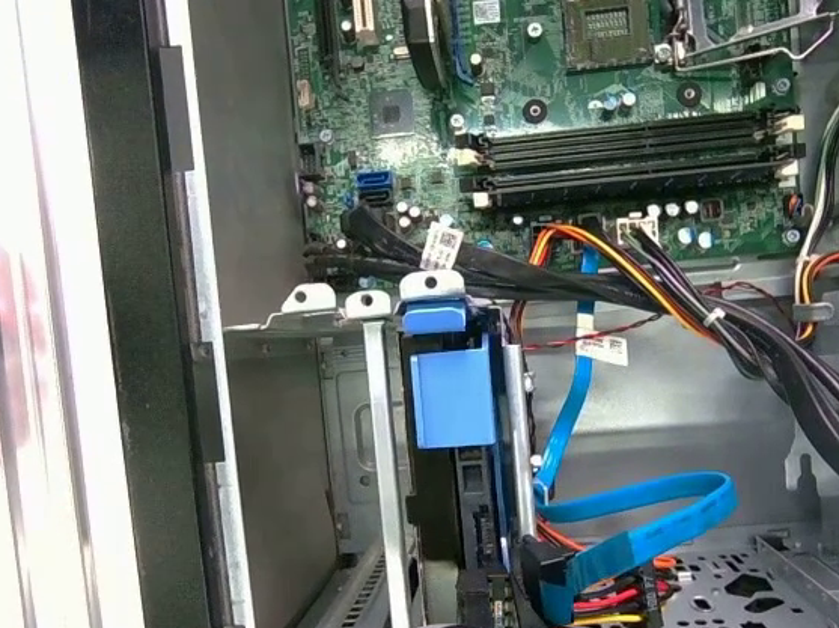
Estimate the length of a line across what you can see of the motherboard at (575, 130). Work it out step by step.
Actual size ≈ 24.2 cm
Edges: (298, 130), (800, 130)
Size in pixels = 800 − 298 = 502 px
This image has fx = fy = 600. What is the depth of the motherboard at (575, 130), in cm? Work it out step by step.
Depth = focal length × actual size ÷ size in pixels = 600 × 24.2 ÷ 502 = 28.9 cm
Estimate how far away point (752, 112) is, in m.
0.282
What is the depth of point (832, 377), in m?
0.220
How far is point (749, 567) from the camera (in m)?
0.289
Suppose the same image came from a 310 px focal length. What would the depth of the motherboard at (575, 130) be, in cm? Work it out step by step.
Depth = focal length × actual size ÷ size in pixels = 310 × 24.2 ÷ 502 = 14.9 cm
